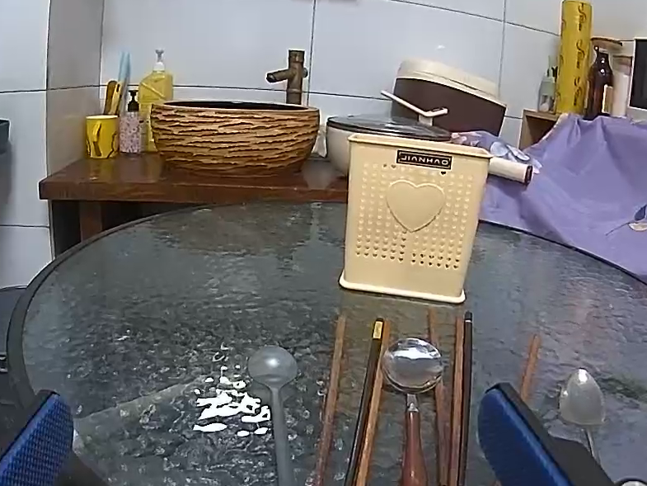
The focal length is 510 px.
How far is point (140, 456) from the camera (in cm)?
26.9
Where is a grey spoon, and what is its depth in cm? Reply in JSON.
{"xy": [582, 409], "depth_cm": 30.0}
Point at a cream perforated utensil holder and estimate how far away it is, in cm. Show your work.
Location: (412, 193)
Edges: (348, 210), (476, 226)
Size in the image = √((476 - 348)² + (226 - 210)²) = 129 px
Actual size ≈ 13.1 cm
Distance from the camera = focal length × actual size / size in the image = 510 × 13.1 / 129 = 51.8 cm
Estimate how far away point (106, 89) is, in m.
1.320
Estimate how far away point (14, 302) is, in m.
0.984
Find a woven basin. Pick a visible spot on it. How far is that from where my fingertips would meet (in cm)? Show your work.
Where the fingertips would meet: pixel (275, 376), depth ≈ 13.1 cm
Woven basin: pixel (202, 137), depth ≈ 99.0 cm
Forward = object depth - fingertip depth = 99.0 - 13.1 = 85.9 cm
Right of the fingertips ≈ -14.9 cm
Down from the fingertips ≈ -25.0 cm
Distance = √(forward² + right² + down²) = √(85.9² + (-14.9)² + (-25.0)²) = 90.7 cm
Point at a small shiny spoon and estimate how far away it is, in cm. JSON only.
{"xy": [270, 365], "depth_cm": 36.1}
